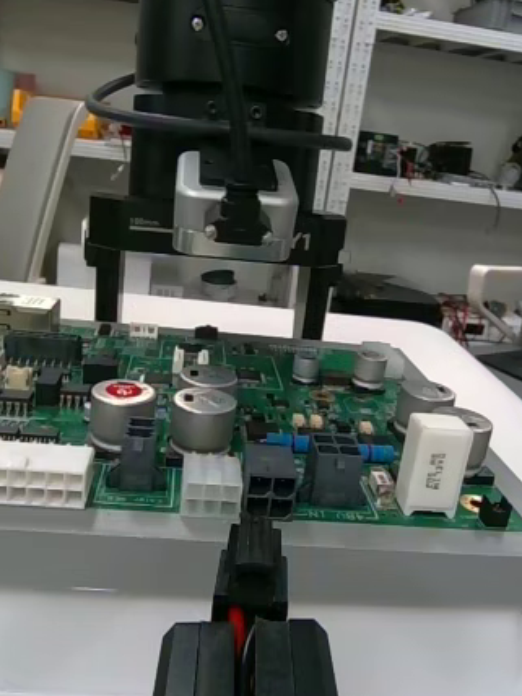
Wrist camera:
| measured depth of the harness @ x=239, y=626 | 0.108 metres |
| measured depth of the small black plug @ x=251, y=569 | 0.114 metres |
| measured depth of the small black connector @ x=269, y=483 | 0.155 metres |
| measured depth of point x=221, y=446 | 0.182 metres |
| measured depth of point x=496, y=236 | 3.012 metres |
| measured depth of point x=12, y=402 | 0.200 metres |
